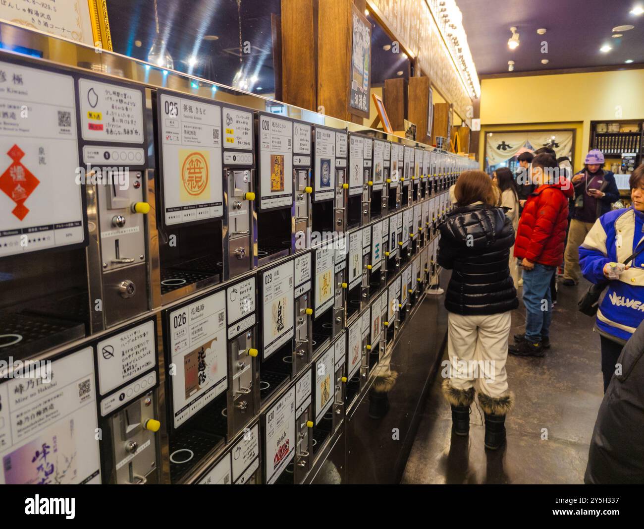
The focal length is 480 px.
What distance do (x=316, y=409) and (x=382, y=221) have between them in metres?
1.07

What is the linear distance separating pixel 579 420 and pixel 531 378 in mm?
675

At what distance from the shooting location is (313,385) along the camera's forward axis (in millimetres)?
1566

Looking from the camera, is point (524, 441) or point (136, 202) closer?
point (136, 202)

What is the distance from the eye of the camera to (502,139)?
11.8 m

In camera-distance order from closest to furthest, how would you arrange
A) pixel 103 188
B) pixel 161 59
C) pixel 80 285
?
pixel 103 188
pixel 80 285
pixel 161 59

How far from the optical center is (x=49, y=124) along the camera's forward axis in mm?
604

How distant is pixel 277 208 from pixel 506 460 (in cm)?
254

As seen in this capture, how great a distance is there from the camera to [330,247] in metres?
1.67

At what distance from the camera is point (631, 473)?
4.30ft

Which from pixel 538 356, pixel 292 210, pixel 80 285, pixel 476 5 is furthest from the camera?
pixel 476 5

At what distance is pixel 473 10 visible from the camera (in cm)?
691

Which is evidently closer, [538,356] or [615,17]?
[538,356]

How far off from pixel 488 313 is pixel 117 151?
99.3 inches

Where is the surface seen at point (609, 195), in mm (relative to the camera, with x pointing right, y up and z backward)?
(3738, 895, -6234)

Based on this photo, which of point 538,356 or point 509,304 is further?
point 538,356

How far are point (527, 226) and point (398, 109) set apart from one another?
1.48 meters

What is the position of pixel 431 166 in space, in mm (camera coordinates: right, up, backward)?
(888, 790, -3881)

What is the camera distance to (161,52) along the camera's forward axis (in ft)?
8.84

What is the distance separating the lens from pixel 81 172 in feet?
2.15

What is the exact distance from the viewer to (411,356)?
321 centimetres

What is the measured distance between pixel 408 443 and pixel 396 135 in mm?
1920
